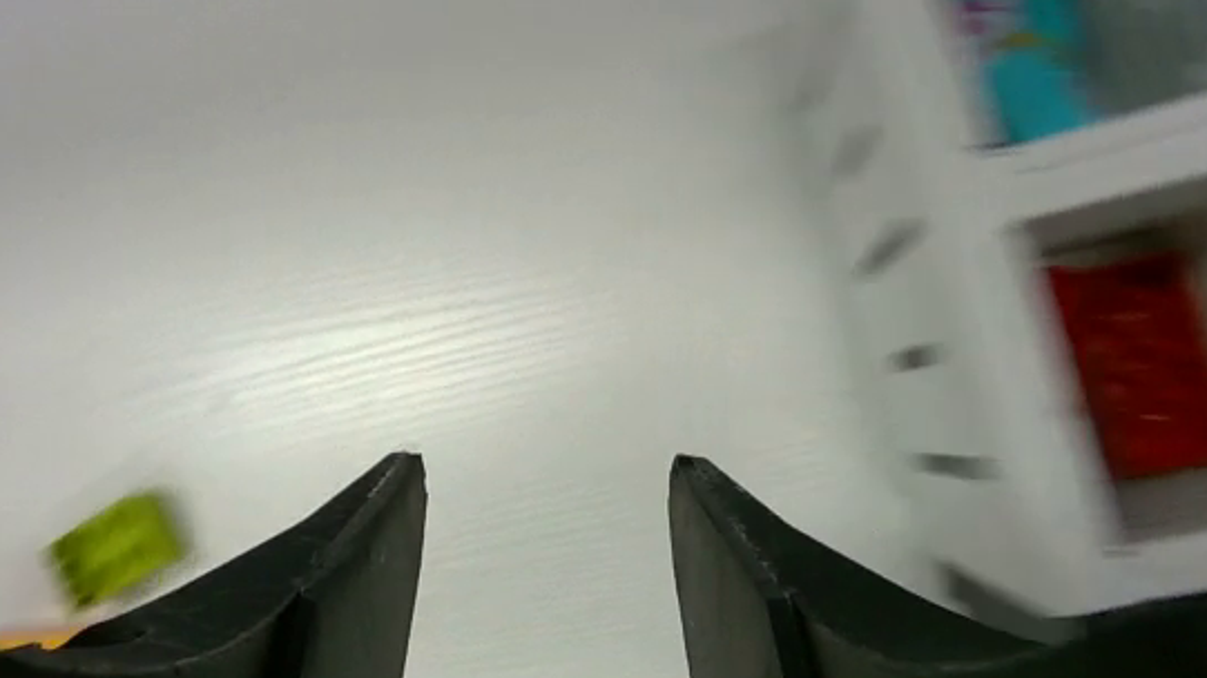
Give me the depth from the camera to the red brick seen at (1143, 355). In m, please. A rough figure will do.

0.26 metres.

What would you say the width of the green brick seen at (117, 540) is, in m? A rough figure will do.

About 0.03 metres.

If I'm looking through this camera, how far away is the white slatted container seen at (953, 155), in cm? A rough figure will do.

20 centimetres.

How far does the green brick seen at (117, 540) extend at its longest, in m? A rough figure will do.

Looks like 0.05 metres.

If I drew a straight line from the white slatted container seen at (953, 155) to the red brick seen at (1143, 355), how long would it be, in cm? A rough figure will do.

Straight line: 12 centimetres.

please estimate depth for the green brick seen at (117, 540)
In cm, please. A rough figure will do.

Roughly 35 centimetres.

